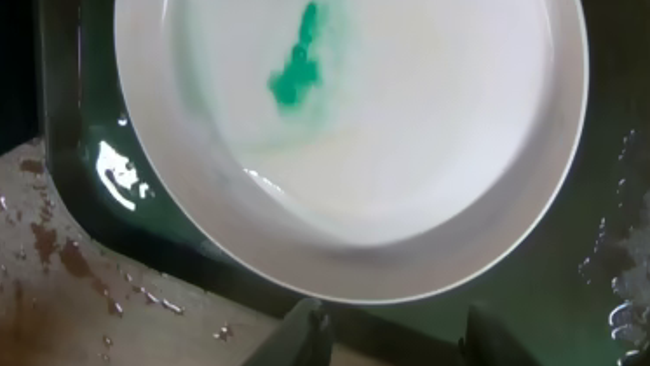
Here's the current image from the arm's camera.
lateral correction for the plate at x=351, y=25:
left
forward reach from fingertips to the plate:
14.7 centimetres
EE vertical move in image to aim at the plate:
up
